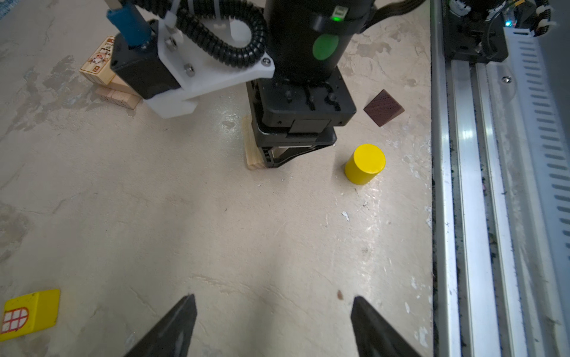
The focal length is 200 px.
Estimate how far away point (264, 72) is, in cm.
12.0
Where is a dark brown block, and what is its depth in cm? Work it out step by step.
Position in the image: (383, 109)
Edge pixels: (373, 99), (392, 118)
Apparent size = √((392 − 373)² + (118 − 99)²) = 27 px
Real size ≈ 3.1 cm
Depth = focal length × real size ÷ apparent size = 200 × 3.1 ÷ 27 = 23.0 cm
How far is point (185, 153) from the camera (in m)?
0.24
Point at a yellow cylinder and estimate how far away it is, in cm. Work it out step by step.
Position in the image: (367, 162)
Edge pixels: (353, 153), (375, 175)
Apparent size = √((375 − 353)² + (175 − 153)²) = 31 px
Real size ≈ 2.8 cm
Depth = focal length × real size ÷ apparent size = 200 × 2.8 ÷ 31 = 18.1 cm
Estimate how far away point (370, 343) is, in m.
0.07
